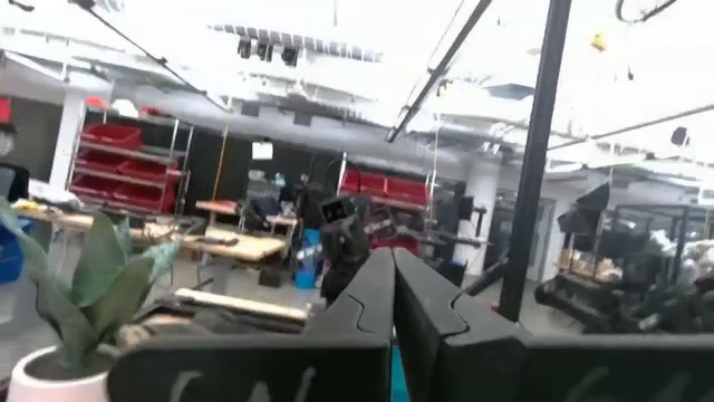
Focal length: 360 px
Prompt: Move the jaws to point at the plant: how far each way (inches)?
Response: 11.0 inches left; 6.3 inches down

